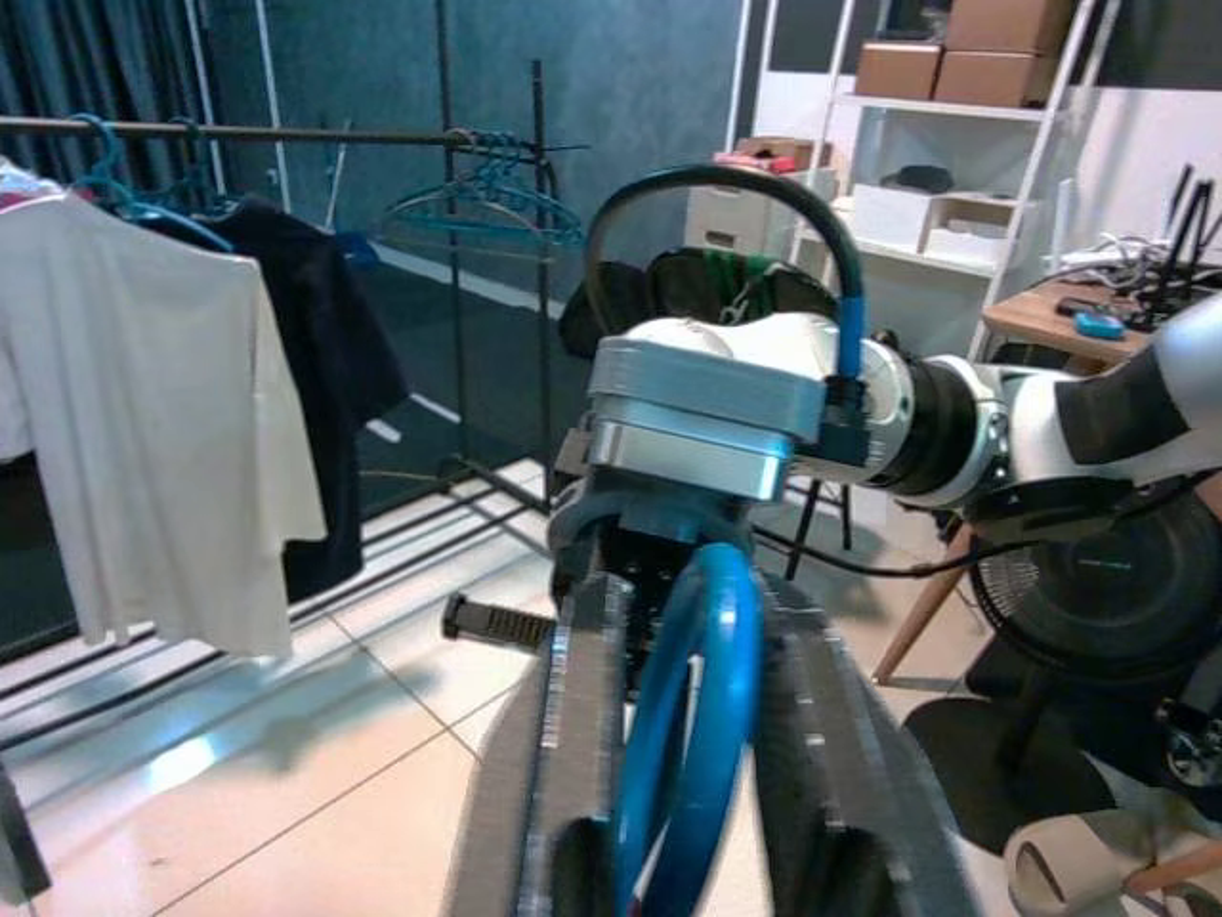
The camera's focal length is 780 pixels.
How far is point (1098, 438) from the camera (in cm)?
34.0
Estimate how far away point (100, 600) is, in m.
1.104
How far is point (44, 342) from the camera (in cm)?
98.2
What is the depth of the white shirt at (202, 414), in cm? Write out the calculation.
Physical size ≈ 36.0 cm
Endpoints: (39, 462), (292, 388)
Size in pixels = sqrt((292 - 39)^2 + (462 - 388)^2) = 264 px
Distance from the camera = focal length * physical size / size in pixels = 780 * 36.0 / 264 = 106.4 cm
